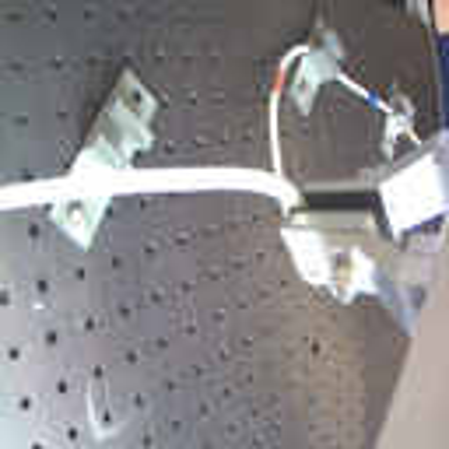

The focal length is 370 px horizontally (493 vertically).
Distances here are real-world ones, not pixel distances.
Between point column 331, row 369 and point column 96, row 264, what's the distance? Approx. 0.262 m.
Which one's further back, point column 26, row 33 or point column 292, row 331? Point column 292, row 331.
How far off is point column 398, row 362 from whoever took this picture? Approx. 0.473 m.
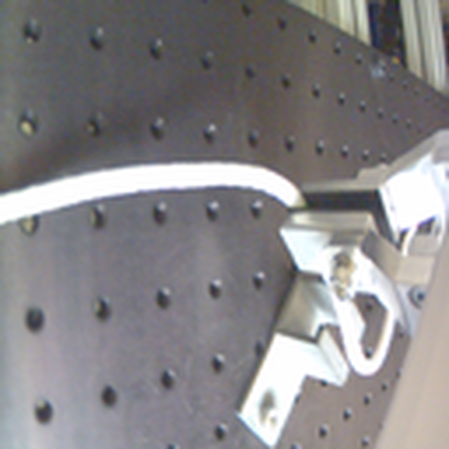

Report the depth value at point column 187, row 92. Approx. 0.147 m.
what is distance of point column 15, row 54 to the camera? Approx. 0.107 m.
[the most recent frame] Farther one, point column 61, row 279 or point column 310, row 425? Point column 310, row 425.
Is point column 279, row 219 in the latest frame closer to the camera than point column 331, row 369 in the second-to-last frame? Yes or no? Yes.
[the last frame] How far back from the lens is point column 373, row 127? Approx. 0.235 m.
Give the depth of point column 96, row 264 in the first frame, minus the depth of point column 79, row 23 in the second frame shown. 0.104 m.
